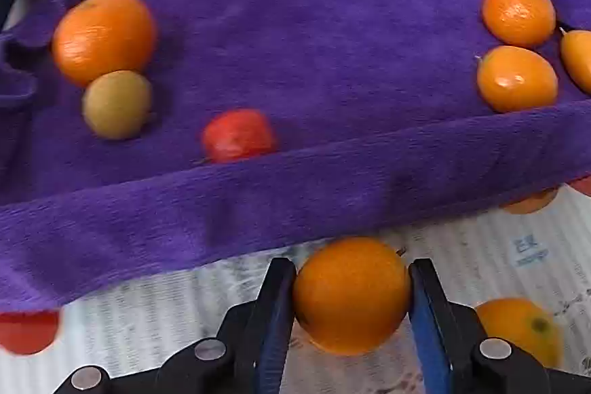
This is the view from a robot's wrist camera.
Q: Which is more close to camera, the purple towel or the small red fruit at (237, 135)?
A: Going with the small red fruit.
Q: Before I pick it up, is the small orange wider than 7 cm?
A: No
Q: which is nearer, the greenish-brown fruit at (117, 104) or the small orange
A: The small orange is closer to the camera.
